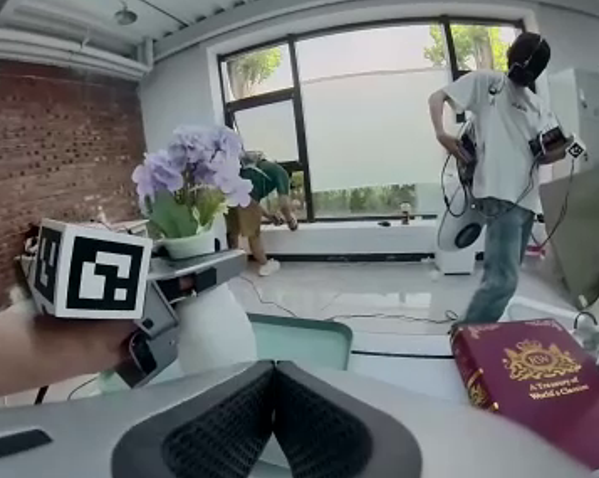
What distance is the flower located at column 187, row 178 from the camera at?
about 22.9 centimetres
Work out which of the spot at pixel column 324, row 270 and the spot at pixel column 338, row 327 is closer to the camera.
the spot at pixel column 338, row 327
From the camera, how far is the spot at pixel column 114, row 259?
about 15.5 centimetres
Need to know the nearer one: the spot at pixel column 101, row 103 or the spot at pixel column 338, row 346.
the spot at pixel column 338, row 346
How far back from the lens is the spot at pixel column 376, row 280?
about 223.5 centimetres
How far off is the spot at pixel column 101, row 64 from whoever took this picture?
about 194.4 centimetres
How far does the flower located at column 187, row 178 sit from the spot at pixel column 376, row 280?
about 220.5 centimetres
